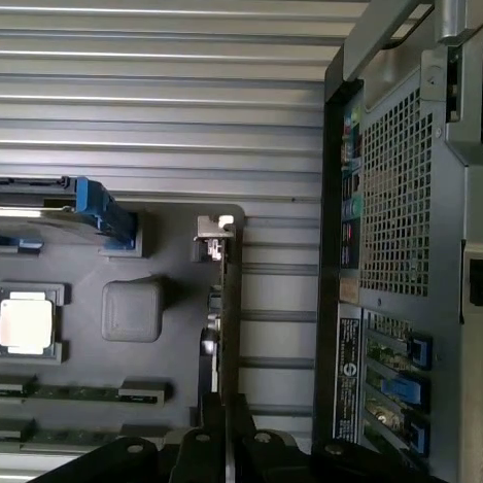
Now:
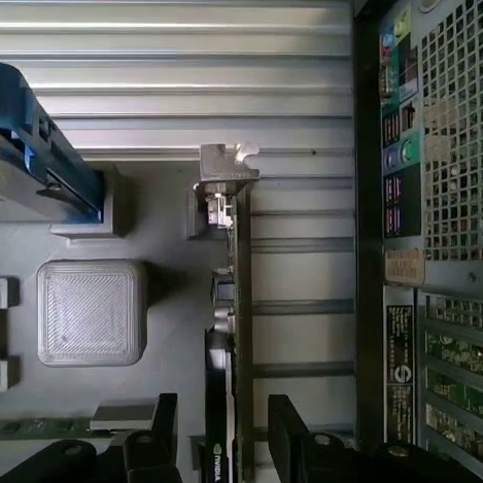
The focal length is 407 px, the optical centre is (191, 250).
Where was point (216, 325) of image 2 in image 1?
[209, 325]
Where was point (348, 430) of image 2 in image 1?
[307, 411]
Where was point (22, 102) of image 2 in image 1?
[101, 198]
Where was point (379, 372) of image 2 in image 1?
[332, 367]
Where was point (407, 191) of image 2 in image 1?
[354, 235]
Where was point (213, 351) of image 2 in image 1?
[206, 342]
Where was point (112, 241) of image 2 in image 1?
[140, 261]
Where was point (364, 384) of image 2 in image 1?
[320, 375]
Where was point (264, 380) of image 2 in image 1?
[247, 369]
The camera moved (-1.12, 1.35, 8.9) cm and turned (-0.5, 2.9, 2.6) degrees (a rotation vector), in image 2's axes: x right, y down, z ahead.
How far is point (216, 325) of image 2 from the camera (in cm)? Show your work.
Same point in image 1: (209, 325)
Lens distortion: small
With the camera's turn undone = (209, 325) rotated by (0.5, -2.9, -2.6) degrees = (192, 321)
Parallax in x = 192 - 216 = -24 px
Pixels from centre = 192 - 191 = 1 px
Depth = (focal length × move right - pixels from centre × move ahead) / parallax = (407 × (-1.12) - 1 × 8.9) / (-24) = (-455.84 - 8.9) / (-24) = -464.74 / (-24) = 19.4 cm
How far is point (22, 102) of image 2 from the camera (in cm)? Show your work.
Same point in image 1: (101, 198)
Lens distortion: small
With the camera's turn undone = (101, 198) rotated by (0.5, -2.9, -2.6) degrees = (77, 198)
Parallax in y = 198 - 102 = 96 px
Pixels from centre = 198 - 250 = -52 px
Depth = (focal length × move down - pixels from centre × move ahead) / parallax = (407 × 1.35 - (-52) × 8.9) / 96 = (549.45 - (-462.8)) / 96 = 1012.25 / 96 = 10.5 cm
